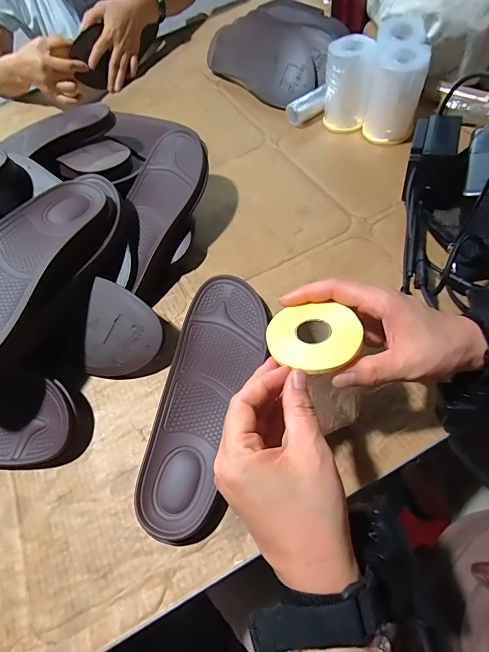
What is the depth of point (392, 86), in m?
0.474
